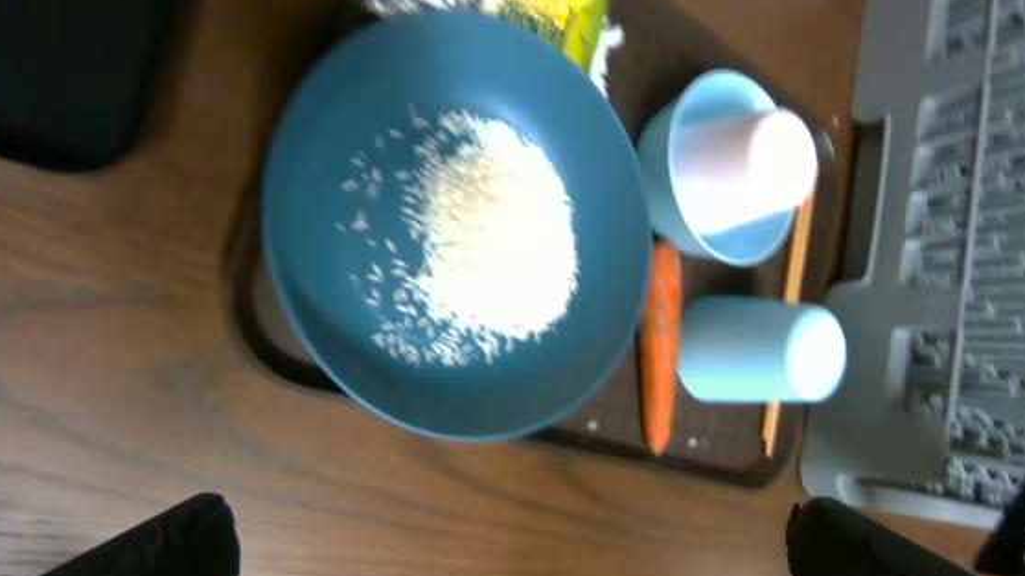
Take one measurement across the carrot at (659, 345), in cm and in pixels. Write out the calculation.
Real size ≈ 13.0 cm
Edges: (651, 449), (667, 244)
Apparent size = √((667 − 651)² + (449 − 244)²) = 206 px
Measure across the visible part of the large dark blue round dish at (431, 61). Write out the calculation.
Real size ≈ 19.4 cm
Edges: (264, 227), (648, 227)
Apparent size = 648 − 264 = 384 px
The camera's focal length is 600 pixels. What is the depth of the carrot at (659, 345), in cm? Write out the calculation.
Depth = focal length × real size / apparent size = 600 × 13.0 / 206 = 37.9 cm
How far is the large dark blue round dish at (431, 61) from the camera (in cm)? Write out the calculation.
Depth = focal length × real size / apparent size = 600 × 19.4 / 384 = 30.3 cm
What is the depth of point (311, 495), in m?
0.287
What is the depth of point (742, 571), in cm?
44.1
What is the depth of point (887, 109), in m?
0.490
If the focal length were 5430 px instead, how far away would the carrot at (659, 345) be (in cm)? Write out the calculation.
Depth = focal length × real size / apparent size = 5430 × 13.0 / 206 = 342.7 cm
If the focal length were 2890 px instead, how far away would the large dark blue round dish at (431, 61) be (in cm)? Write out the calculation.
Depth = focal length × real size / apparent size = 2890 × 19.4 / 384 = 146.0 cm
